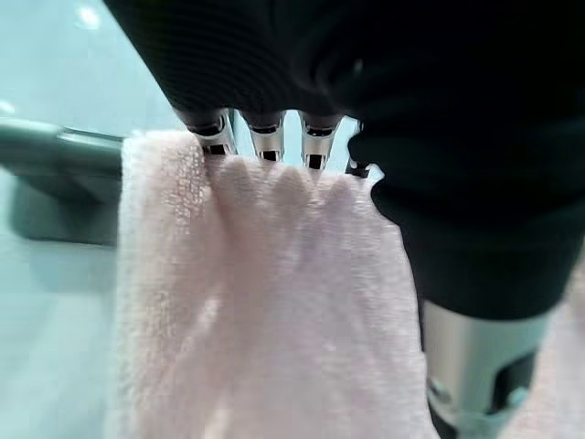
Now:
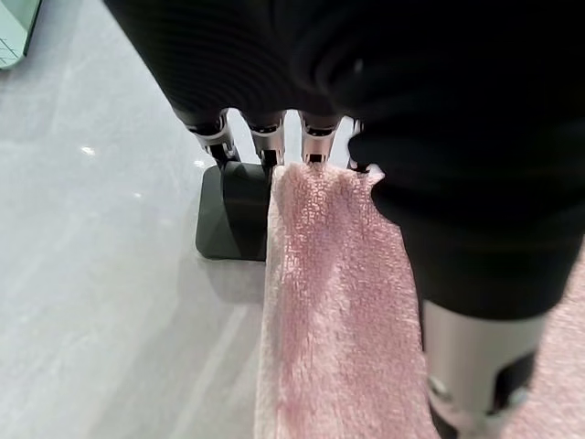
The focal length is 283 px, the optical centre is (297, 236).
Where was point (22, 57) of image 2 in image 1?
out of view
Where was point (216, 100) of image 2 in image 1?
on the gripper
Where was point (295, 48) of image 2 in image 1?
on the gripper
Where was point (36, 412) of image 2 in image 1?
out of view
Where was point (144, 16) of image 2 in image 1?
on the gripper
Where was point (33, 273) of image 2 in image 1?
out of view
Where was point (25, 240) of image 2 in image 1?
out of view
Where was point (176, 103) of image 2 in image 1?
on the gripper
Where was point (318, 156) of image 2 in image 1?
on the gripper
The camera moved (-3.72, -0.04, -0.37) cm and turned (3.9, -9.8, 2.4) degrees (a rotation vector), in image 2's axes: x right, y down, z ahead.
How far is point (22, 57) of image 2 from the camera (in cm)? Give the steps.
In image 1: out of view, so can't triangulate
Estimated depth ≈ 22.5 cm
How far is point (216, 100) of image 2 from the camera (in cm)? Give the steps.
In image 1: it moves with the camera, so can't triangulate
Estimated depth ≈ 8.1 cm
